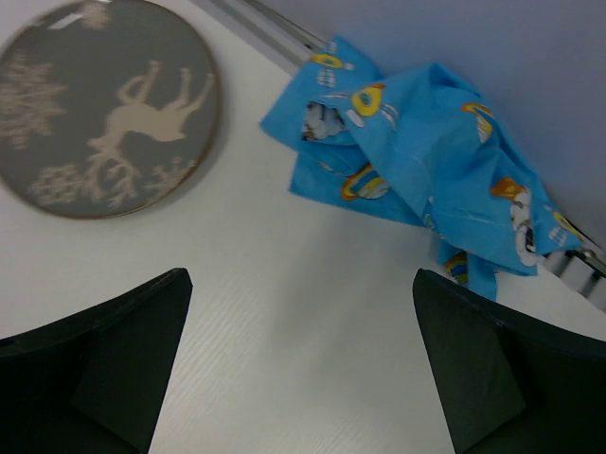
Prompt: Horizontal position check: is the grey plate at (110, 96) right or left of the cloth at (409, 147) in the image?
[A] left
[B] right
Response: A

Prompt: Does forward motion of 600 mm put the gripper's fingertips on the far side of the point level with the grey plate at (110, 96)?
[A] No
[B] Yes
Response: B

